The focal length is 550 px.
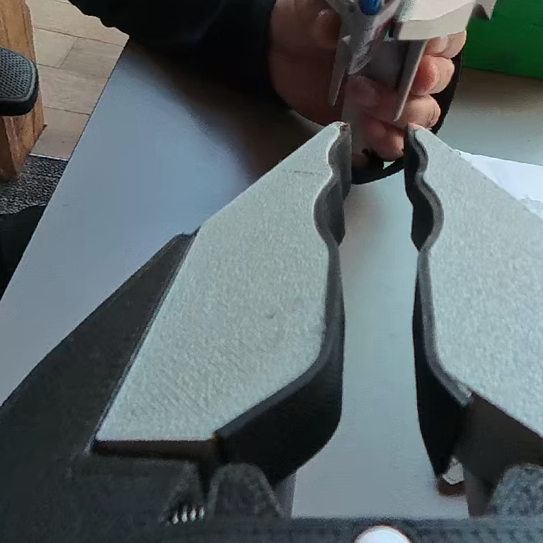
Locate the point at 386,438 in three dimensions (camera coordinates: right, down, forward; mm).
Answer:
(49, 64, 232)

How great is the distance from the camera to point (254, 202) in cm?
10.5

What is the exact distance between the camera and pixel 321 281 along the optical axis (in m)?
0.087

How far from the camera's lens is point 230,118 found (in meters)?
0.333

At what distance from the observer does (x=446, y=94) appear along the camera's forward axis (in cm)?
29.1

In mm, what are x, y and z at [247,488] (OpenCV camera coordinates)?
(-1, 22, 65)

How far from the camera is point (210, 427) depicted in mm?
72

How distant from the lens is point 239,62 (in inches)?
13.04

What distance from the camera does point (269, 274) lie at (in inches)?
3.53

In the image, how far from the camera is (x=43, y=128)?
1.374 meters

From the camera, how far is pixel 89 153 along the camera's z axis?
29.8 centimetres

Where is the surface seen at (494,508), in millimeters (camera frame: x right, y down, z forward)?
(24, 24, 59)
